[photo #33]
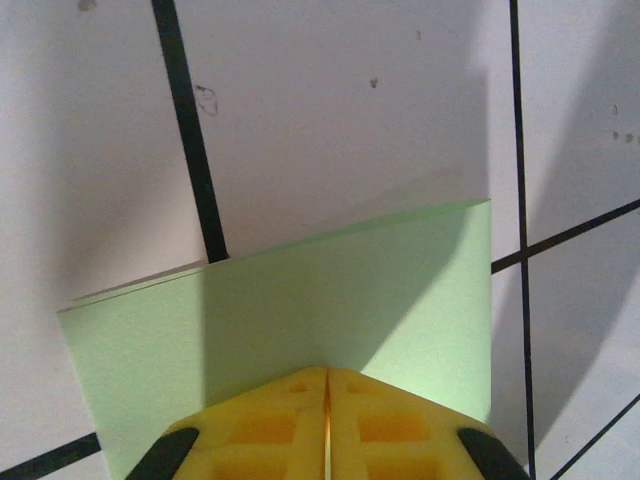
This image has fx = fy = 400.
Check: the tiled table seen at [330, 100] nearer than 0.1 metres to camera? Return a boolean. True
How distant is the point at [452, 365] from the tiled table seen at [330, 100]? 0.08 metres.
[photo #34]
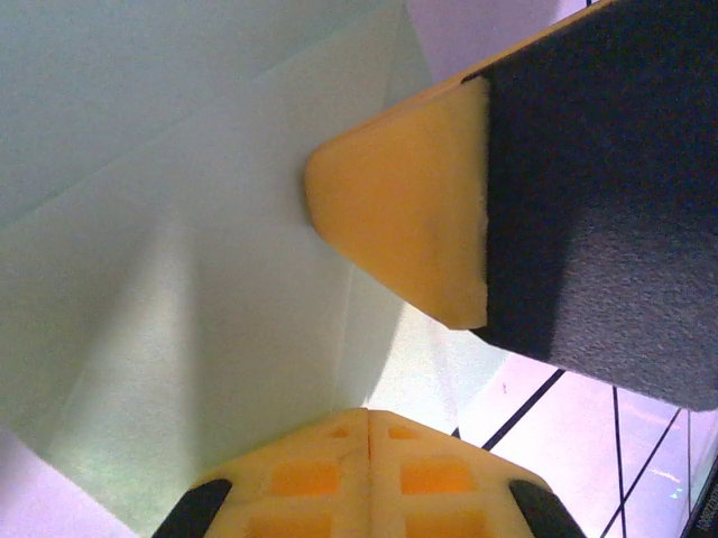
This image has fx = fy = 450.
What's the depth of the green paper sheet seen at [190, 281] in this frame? 0.07 metres.
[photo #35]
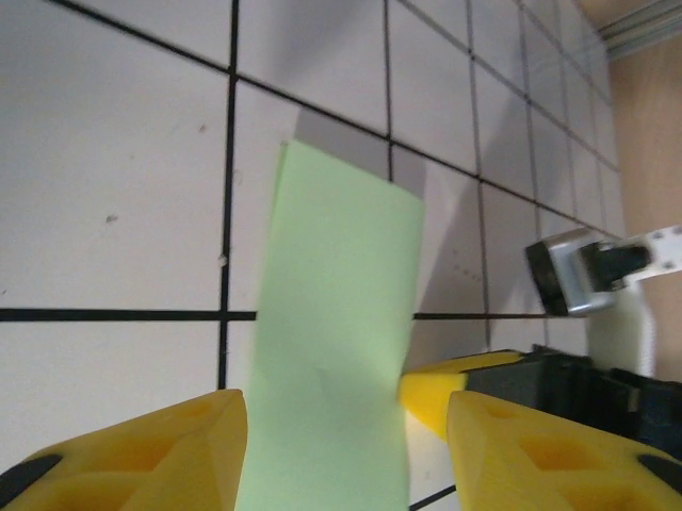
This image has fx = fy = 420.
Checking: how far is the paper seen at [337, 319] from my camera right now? 0.20 metres.
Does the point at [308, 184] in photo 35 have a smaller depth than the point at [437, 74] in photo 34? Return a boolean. False
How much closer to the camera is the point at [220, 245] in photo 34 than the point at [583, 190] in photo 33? 0.07 metres.
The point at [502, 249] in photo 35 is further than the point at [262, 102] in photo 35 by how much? 0.14 metres.
